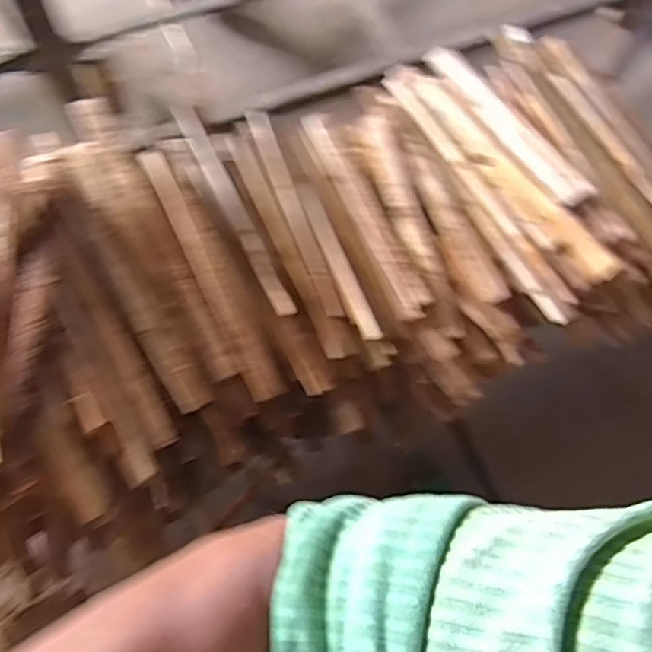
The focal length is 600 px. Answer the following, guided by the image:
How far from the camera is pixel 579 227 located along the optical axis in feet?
3.859

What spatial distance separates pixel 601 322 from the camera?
1226mm

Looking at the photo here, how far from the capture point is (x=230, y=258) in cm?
105.9

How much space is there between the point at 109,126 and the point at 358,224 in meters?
0.520

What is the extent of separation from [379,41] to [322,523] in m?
1.834

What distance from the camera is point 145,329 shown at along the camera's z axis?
92.1 centimetres

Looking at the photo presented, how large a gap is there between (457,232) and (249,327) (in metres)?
0.470

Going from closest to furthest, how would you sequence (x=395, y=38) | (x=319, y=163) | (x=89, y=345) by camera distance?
(x=89, y=345) < (x=319, y=163) < (x=395, y=38)

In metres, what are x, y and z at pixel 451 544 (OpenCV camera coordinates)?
(0.039, 0.068, 0.187)

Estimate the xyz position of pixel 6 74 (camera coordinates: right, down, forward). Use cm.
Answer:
(-89.3, -70.1, 164.6)

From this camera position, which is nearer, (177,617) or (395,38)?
(177,617)

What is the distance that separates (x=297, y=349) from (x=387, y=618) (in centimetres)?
86.0

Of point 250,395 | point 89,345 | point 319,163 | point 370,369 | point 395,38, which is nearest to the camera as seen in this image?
point 89,345

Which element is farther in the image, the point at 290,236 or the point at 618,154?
the point at 618,154

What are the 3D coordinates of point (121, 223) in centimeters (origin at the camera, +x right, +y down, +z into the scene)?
(-34.9, -17.4, 100.7)

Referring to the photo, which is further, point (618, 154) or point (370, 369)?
point (618, 154)

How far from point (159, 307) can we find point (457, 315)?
547mm

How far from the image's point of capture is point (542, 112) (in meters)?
1.322

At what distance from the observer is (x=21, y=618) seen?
71.9 cm

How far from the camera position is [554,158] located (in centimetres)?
125.0

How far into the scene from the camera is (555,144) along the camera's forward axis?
127.4 centimetres

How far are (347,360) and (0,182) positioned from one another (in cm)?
64.4

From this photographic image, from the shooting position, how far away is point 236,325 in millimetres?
1000
